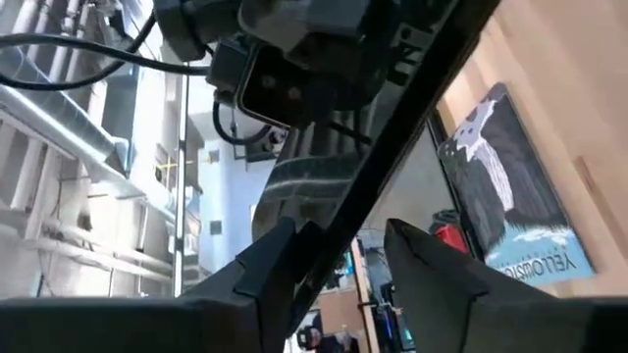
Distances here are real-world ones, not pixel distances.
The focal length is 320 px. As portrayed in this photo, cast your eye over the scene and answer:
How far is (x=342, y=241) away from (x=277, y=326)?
3.2cm

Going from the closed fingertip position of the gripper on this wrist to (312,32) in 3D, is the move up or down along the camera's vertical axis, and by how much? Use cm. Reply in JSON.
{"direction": "up", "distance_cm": 8.5}

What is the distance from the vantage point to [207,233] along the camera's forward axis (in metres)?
3.968

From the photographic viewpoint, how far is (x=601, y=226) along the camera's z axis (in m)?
0.273

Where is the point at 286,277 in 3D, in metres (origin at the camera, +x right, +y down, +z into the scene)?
(-0.008, 0.025, 0.079)

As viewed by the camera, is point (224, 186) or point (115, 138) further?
point (224, 186)

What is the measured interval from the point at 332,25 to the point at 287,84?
0.263ft

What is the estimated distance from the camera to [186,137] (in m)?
4.130

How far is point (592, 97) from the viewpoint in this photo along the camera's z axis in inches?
10.42

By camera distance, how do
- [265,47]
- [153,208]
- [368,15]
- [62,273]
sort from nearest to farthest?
[368,15]
[265,47]
[62,273]
[153,208]

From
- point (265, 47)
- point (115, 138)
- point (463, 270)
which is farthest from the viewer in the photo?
point (115, 138)

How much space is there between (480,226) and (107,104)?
3.969m

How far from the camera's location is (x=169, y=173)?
3919 millimetres

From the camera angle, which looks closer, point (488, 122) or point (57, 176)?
point (488, 122)

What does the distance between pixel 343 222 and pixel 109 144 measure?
366.3 centimetres

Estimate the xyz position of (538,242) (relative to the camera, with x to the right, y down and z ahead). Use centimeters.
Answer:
(24.2, 7.0, 34.4)

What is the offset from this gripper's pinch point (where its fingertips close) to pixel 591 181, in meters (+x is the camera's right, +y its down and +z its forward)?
(0.232, -0.016, 0.167)

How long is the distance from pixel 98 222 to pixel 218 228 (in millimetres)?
1303

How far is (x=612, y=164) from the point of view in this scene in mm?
256

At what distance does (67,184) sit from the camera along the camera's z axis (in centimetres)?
280.5

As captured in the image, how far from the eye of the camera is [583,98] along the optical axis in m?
0.273

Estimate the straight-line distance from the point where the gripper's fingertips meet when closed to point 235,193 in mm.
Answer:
4143

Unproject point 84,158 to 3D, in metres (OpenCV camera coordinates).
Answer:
(-2.134, -0.190, 2.899)

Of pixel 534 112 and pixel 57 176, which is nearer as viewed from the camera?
pixel 534 112

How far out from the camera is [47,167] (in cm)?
265.6

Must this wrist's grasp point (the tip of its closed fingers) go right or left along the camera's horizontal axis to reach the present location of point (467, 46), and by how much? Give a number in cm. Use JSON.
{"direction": "right", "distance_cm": 2.8}

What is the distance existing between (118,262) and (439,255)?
383.9 cm
